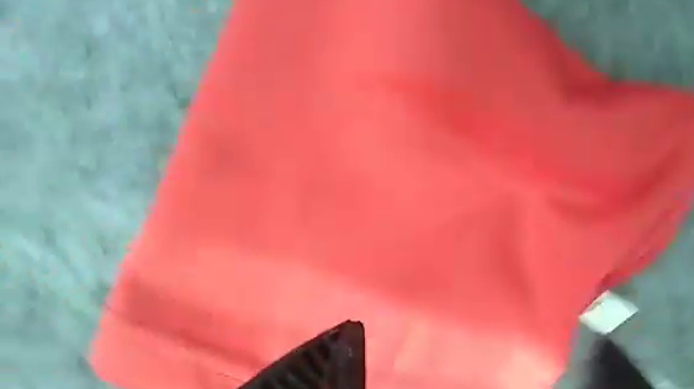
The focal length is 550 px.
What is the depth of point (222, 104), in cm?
18.3
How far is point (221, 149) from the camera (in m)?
0.189
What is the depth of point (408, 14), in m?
0.169
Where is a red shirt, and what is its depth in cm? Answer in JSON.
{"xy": [395, 187], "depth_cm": 17.9}
